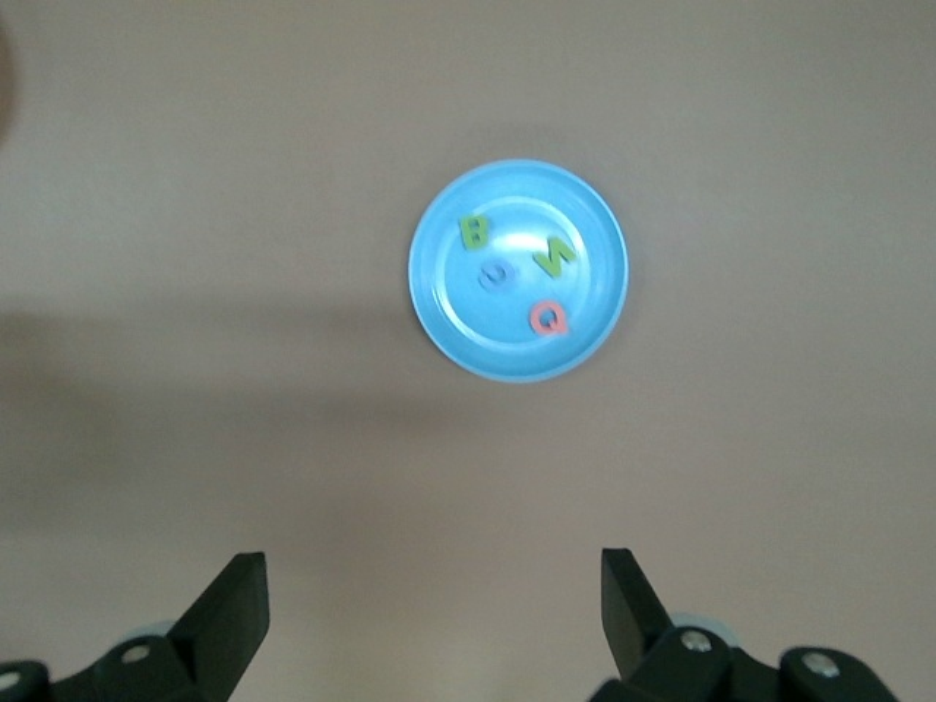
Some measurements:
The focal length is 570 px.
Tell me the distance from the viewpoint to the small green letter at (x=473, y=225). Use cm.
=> 52.1 cm.
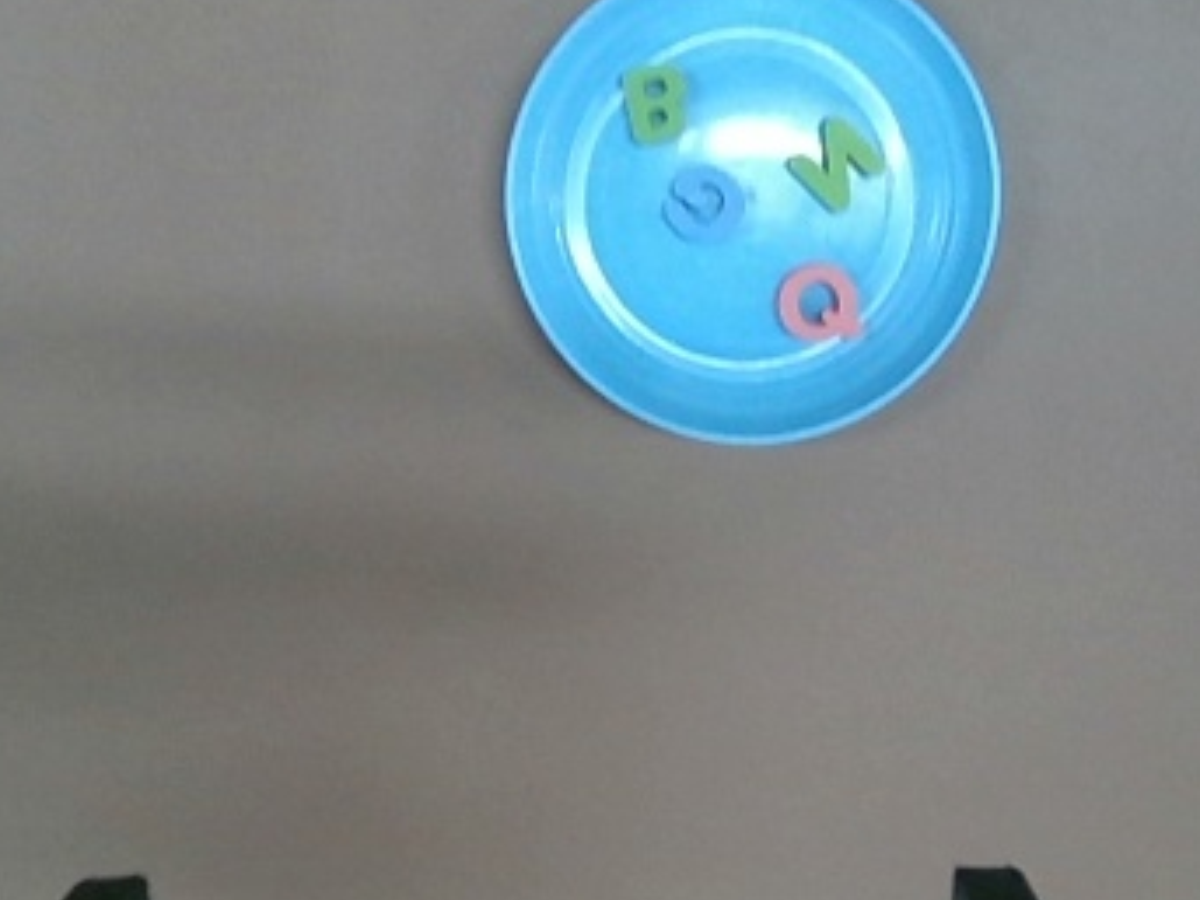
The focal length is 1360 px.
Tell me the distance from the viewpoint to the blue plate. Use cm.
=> 55.7 cm.
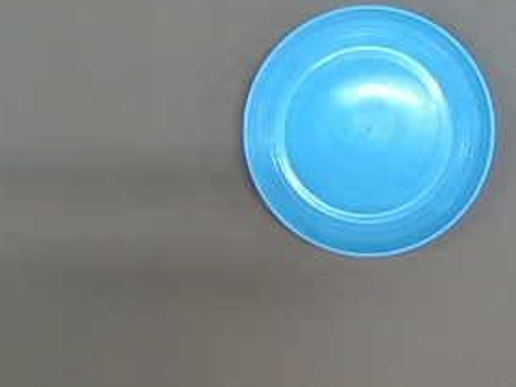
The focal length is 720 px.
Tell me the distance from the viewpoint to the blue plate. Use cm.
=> 57.9 cm.
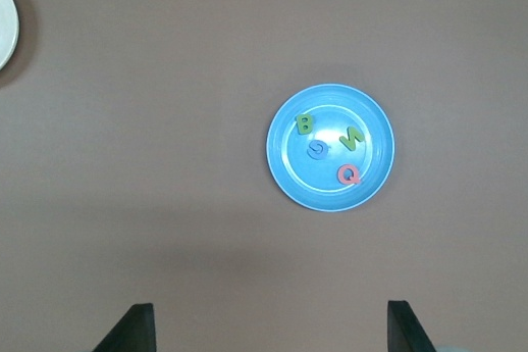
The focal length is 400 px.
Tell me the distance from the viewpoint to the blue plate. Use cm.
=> 62.7 cm.
